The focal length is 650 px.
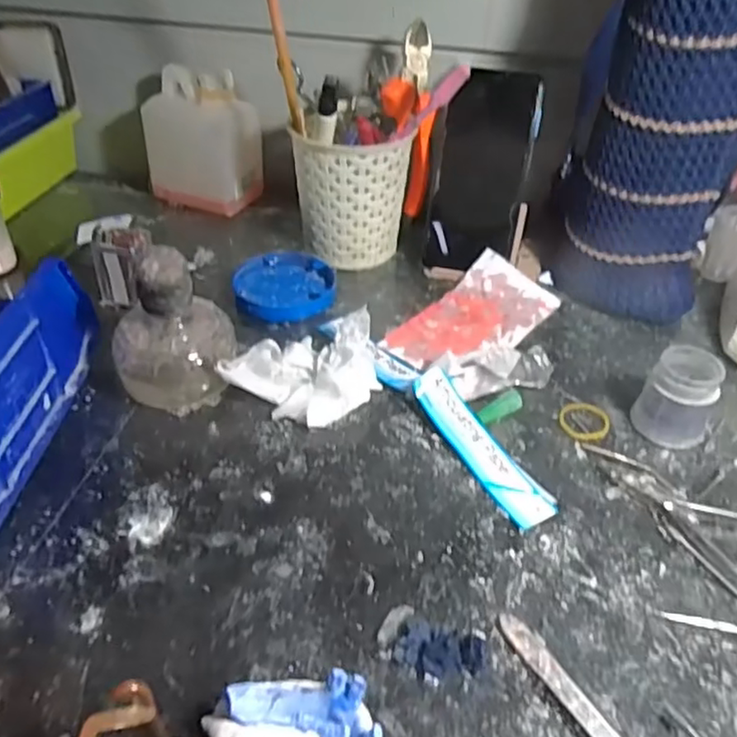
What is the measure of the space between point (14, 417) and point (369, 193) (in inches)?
11.63

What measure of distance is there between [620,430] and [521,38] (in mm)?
341

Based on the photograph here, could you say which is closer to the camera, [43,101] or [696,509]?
[696,509]

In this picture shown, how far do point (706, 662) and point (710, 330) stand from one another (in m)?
0.280

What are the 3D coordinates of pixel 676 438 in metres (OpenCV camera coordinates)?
(0.193, 0.044, 0.405)

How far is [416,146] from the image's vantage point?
540 mm

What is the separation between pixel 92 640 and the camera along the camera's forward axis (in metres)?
0.299

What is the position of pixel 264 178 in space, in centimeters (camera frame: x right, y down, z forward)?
(-10.2, -18.7, 64.0)

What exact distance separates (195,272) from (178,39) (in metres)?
0.241

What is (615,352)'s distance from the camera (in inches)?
18.83

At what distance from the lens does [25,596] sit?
0.315 m

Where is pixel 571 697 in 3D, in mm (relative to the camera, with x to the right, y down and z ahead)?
(89, 144, 283)

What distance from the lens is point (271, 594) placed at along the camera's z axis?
0.321 metres

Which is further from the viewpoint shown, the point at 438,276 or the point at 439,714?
the point at 438,276

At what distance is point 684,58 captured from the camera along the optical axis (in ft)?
1.272

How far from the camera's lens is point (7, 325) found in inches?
13.76

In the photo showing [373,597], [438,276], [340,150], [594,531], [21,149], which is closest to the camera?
[373,597]

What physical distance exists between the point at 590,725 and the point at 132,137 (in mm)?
654

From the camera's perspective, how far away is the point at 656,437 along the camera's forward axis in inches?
16.02

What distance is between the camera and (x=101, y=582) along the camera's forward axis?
0.320m

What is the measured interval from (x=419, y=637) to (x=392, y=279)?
319mm

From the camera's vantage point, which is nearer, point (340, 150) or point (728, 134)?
point (728, 134)

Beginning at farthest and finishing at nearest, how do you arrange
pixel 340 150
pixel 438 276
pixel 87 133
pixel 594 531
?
pixel 87 133 > pixel 438 276 > pixel 340 150 > pixel 594 531
